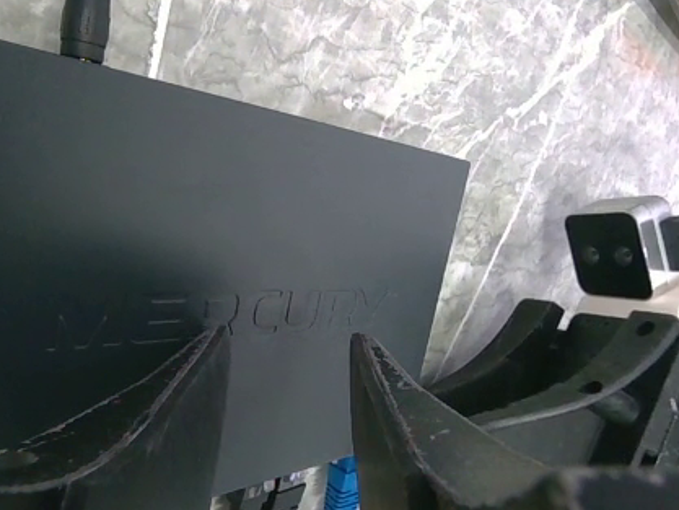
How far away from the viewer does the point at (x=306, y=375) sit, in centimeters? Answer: about 18 centimeters
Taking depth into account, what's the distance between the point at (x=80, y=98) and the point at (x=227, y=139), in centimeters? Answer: about 3 centimeters
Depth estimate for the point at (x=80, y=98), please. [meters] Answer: about 0.11 meters
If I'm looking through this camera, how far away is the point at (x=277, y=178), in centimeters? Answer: about 15 centimeters
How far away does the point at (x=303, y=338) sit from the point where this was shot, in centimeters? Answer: about 17 centimeters
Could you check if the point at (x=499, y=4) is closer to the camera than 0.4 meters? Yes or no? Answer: yes
